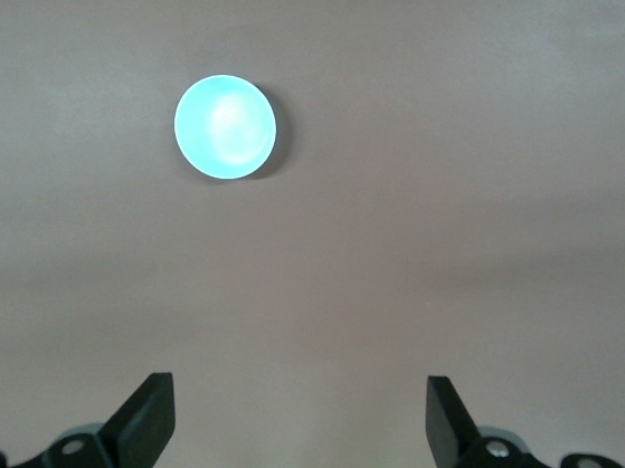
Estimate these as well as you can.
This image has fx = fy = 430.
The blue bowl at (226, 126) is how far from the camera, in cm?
The blue bowl at (226, 126) sits about 54.8 centimetres away.

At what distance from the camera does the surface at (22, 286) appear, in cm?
Roughly 62.4 centimetres.

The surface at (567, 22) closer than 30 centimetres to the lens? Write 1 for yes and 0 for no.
0

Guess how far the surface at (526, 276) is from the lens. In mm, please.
578 millimetres from the camera.

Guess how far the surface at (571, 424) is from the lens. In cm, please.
The camera is 62.9 centimetres from the surface at (571, 424).

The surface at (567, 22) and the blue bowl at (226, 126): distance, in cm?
roughly 43.4 centimetres

